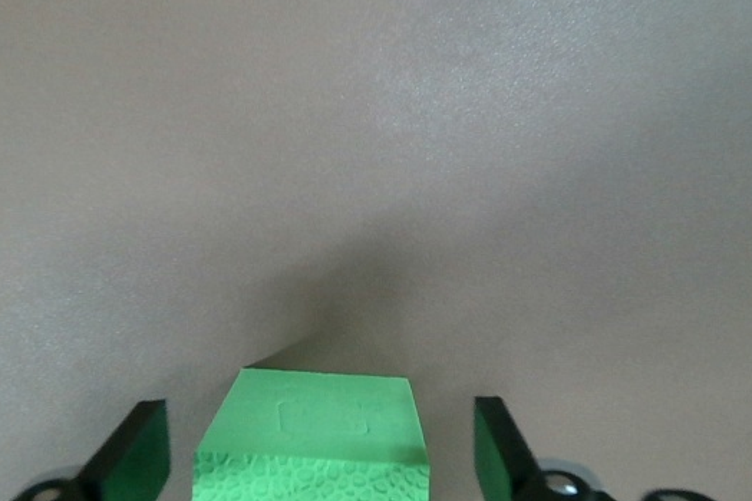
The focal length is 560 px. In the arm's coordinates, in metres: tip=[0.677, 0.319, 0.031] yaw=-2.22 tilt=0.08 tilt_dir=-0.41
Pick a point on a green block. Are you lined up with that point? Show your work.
Green block: pixel (312, 461)
Spot straight below the gripper: (321, 411)
Offset right in the image ≈ 0.000 m
Offset up in the image ≈ -0.001 m
Image right, in the arm's axes = (cos(yaw), sin(yaw)) = (cos(-2.22), sin(-2.22)) = (-0.605, -0.797)
Image up, in the arm's axes = (-sin(yaw), cos(yaw)) = (0.797, -0.605)
Move = offset right · image right + offset up · image up = 0.000 · (-0.605, -0.797) + (-0.001) · (0.797, -0.605) = (-0.001, 0.001) m
Goal = tip + move = (0.677, 0.319) + (-0.001, 0.001) = (0.676, 0.320) m
Length of the move = √((-0.001)² + 0.001²) = 0.001 m
Lined up (within 0.02 m)? 0.001 < 0.02, so yes
